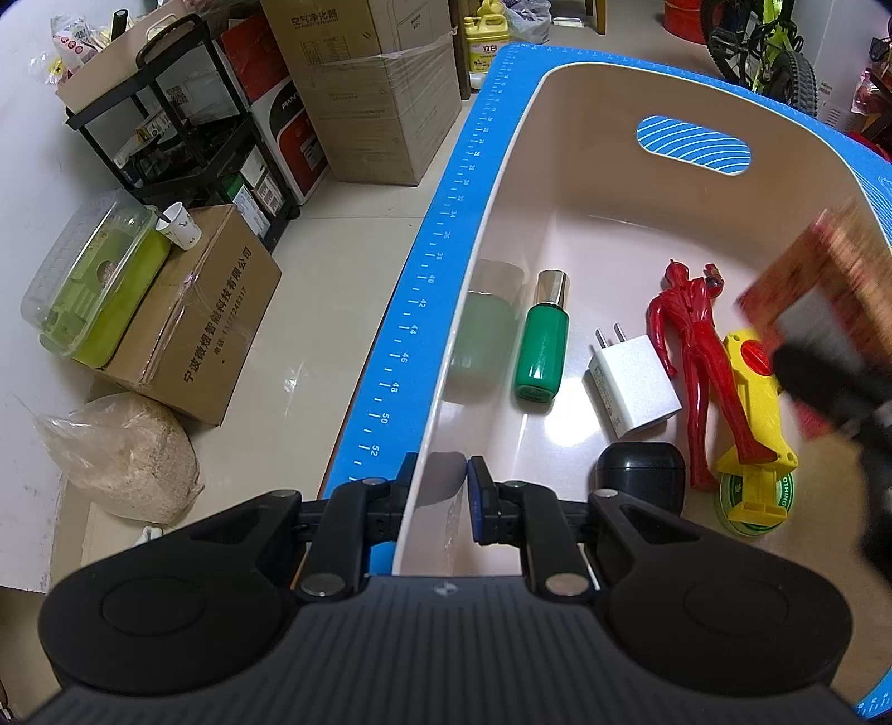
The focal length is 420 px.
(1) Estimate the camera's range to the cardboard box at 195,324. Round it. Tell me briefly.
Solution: Roughly 64 centimetres from the viewpoint.
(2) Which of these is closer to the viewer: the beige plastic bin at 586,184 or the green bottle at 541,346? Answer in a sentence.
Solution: The nearer one is the green bottle.
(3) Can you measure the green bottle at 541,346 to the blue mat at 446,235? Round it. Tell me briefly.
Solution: About 12 centimetres apart.
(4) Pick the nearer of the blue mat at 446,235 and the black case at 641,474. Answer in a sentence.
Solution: The black case is the nearer one.
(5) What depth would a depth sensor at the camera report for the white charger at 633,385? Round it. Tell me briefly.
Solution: Maybe 19 centimetres.
